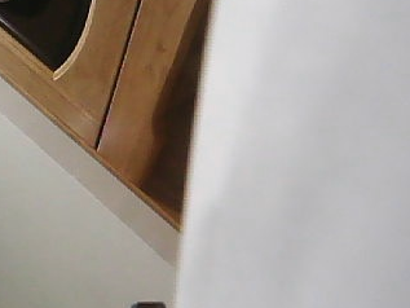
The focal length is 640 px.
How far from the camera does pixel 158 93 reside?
806mm

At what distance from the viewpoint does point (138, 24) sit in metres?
0.759

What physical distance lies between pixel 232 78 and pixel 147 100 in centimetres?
77.1

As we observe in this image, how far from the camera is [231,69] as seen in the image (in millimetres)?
66

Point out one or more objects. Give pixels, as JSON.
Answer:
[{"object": "cream wall", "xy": [18, 194]}]

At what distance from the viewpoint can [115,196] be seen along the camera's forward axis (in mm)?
1008

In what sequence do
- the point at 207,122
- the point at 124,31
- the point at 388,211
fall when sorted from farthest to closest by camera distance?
the point at 124,31 > the point at 207,122 > the point at 388,211

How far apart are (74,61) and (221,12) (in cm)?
84.7

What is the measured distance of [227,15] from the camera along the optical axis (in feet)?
0.226

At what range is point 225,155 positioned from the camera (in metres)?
0.069

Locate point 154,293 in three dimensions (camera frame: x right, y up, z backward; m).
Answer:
(-0.081, -0.227, -1.028)

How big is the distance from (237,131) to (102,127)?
0.867 metres

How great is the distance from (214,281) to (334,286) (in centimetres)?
1.7

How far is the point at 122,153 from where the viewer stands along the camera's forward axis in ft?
3.033

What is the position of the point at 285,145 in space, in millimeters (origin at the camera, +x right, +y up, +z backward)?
(8, 1, -61)

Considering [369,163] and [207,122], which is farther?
[207,122]

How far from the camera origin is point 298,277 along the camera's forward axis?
0.199ft

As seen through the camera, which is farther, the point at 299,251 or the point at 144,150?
the point at 144,150
